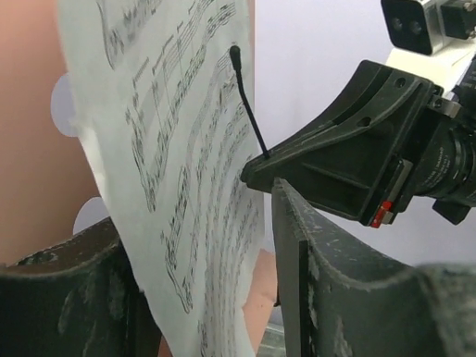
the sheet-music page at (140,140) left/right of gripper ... left
